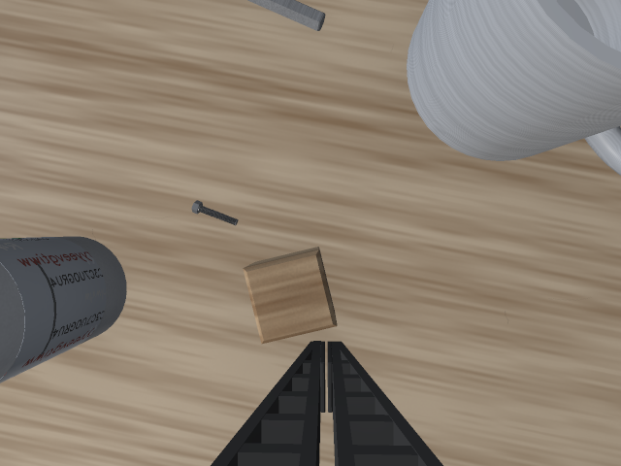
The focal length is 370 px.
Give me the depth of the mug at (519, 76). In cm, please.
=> Roughly 9.0 centimeters.
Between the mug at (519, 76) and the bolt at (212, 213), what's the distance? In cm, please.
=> I'd say 11.4 centimeters.
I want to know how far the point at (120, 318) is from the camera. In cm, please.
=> Estimated at 15.6 centimeters.
